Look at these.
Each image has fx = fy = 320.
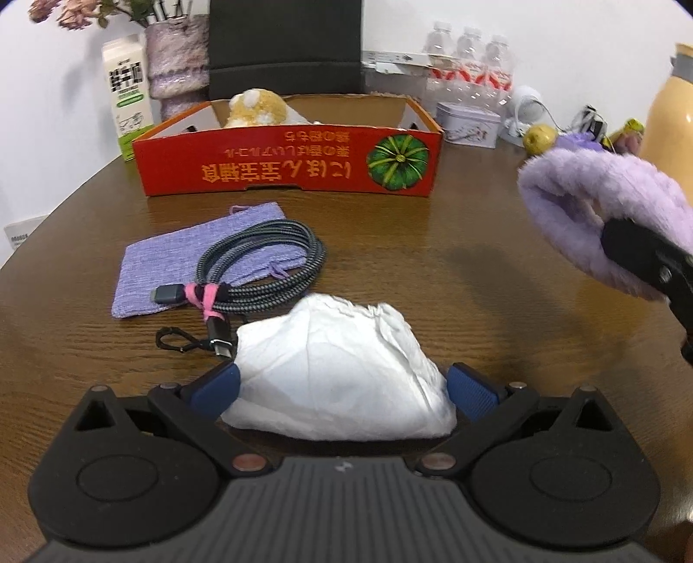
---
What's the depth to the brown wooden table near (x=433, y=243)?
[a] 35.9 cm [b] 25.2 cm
b
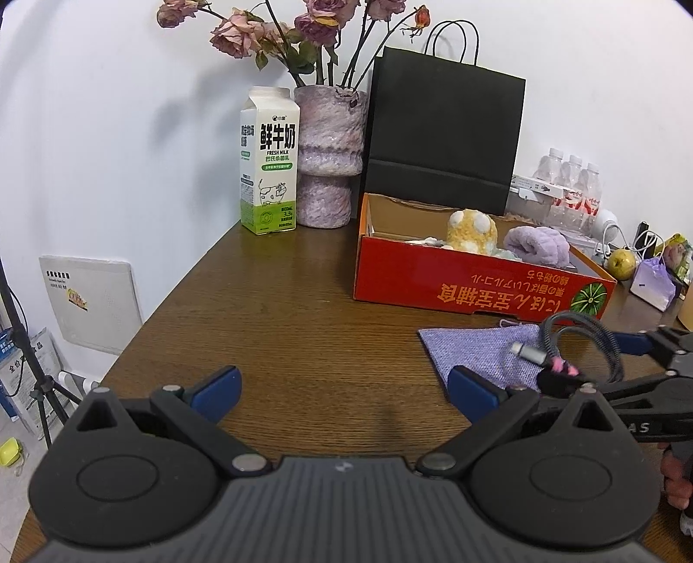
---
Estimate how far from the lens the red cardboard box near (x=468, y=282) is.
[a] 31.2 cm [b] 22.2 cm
a
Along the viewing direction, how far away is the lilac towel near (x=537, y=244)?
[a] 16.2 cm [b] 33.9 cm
b
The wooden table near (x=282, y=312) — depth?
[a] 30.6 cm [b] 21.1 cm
a
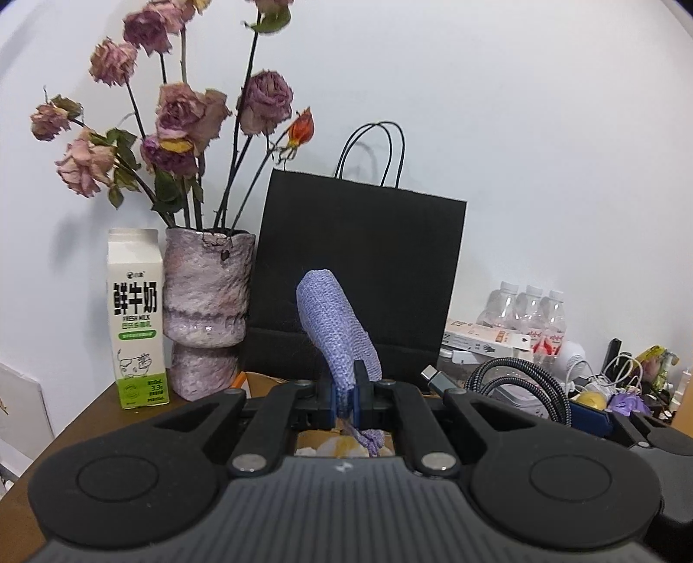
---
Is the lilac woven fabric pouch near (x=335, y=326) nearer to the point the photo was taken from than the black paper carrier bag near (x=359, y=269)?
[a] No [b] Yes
b
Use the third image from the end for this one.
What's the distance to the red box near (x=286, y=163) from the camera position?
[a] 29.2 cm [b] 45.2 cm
a
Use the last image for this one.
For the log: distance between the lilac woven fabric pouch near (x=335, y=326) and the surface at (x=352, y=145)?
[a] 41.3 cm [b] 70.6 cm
a
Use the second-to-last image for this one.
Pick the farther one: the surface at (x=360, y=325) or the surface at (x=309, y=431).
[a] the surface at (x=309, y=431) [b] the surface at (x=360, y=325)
b
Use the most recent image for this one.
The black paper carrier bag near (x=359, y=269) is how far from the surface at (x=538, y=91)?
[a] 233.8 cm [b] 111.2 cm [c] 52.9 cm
c
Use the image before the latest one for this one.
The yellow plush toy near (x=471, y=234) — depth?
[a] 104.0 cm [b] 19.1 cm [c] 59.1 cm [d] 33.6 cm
d
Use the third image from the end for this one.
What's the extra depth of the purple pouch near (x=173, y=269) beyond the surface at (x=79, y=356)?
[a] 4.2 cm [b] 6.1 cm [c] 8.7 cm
b
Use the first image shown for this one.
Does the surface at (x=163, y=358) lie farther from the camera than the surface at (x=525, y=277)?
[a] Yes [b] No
b
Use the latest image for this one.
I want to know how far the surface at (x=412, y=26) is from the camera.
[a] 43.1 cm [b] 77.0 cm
a
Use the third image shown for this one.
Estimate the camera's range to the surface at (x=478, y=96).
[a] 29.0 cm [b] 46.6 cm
b
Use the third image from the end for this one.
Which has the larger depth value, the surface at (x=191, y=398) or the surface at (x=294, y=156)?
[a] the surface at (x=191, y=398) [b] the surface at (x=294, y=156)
b
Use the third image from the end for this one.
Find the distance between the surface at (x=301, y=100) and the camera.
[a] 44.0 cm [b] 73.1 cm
a
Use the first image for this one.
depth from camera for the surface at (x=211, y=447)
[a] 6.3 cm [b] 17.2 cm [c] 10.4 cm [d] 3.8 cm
a
